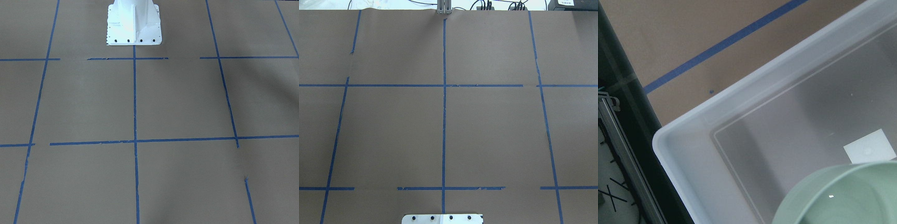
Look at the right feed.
Operator: Need depth of the point at (685, 71) from the camera.
Robot: 30.0 cm
Operator: The mint-green bowl at (851, 204): less than 11 cm from camera?
Robot: no
Operator: Please identify which of the point at (623, 148) and the point at (762, 148) is nearest the camera.
Robot: the point at (762, 148)
